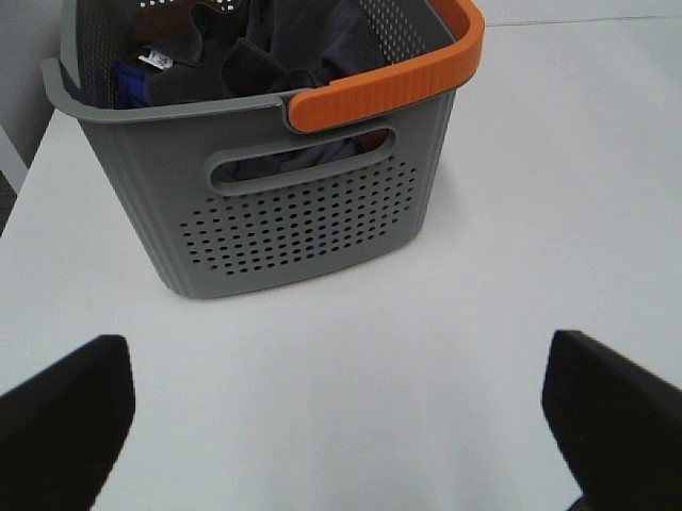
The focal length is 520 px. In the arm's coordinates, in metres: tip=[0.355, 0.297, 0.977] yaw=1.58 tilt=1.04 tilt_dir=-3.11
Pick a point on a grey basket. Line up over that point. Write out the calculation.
Grey basket: pixel (310, 224)
Where the gripper would land: below the image
Gap right in the image ≈ -0.022 m
Gap up in the image ≈ 0.188 m
Image right, in the arm's axes = (cos(yaw), sin(yaw)) = (cos(1.58), sin(1.58)) = (-0.009, 1.000)
Image up, in the arm's axes = (-sin(yaw), cos(yaw)) = (-1.000, -0.009)
Move = gap right * image right + gap up * image up = -0.022 * (-0.009, 1.000) + 0.188 * (-1.000, -0.009) = (-0.188, -0.024) m
New position = tip + move = (0.355, 0.297) + (-0.188, -0.024) = (0.167, 0.273) m
Distance to move = sqrt((-0.188)^2 + (-0.024)^2) = 0.190 m
Lined up before moving (within 0.02 m)? 0.190 >= 0.02, so no
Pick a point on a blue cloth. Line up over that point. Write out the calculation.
Blue cloth: pixel (131, 86)
Where the gripper would land: below the image
Gap right in the image ≈ -0.192 m
Gap up in the image ≈ 0.359 m
Image right, in the arm's axes = (cos(yaw), sin(yaw)) = (cos(1.58), sin(1.58)) = (-0.009, 1.000)
Image up, in the arm's axes = (-sin(yaw), cos(yaw)) = (-1.000, -0.009)
Move = gap right * image right + gap up * image up = -0.192 * (-0.009, 1.000) + 0.359 * (-1.000, -0.009) = (-0.357, -0.195) m
New position = tip + move = (0.355, 0.297) + (-0.357, -0.195) = (-0.002, 0.102) m
Distance to move = sqrt((-0.357)^2 + (-0.195)^2) = 0.407 m
Lined up before moving (within 0.02 m)? 0.407 >= 0.02, so no
